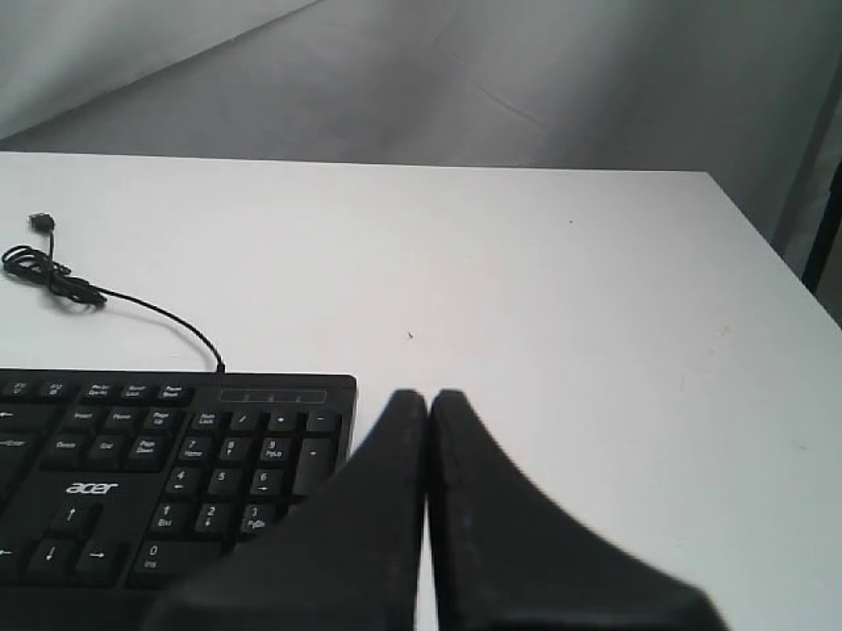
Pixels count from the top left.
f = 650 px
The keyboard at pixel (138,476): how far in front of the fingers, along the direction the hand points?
about 16.9 cm
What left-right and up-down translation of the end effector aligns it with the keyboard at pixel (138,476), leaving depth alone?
left 13.8 cm, then down 12.5 cm
